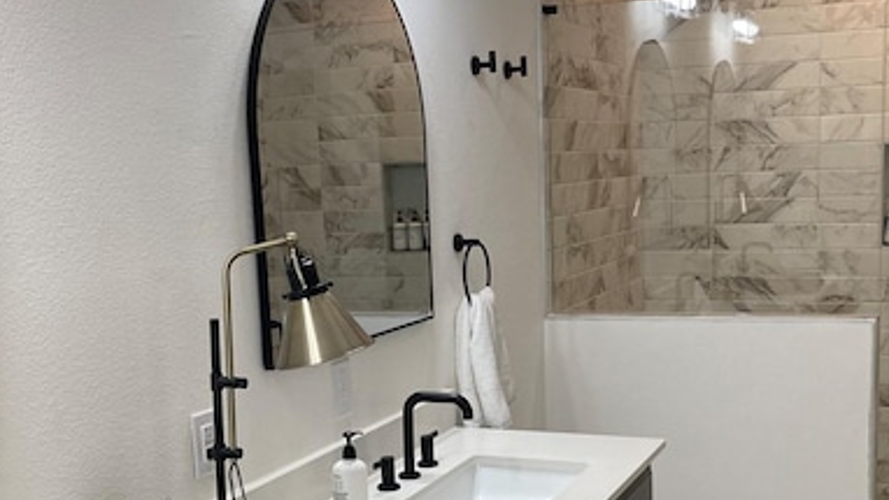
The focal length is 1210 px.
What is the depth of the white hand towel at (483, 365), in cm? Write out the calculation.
Edges: (483, 287), (496, 428)
Real span ≈ 36.4 cm
Apparent span = sqrt((496 - 483)^2 + (428 - 287)^2) = 142 px
Depth = focal length * real span / apparent span = 1210 * 36.4 / 142 = 310.2 cm
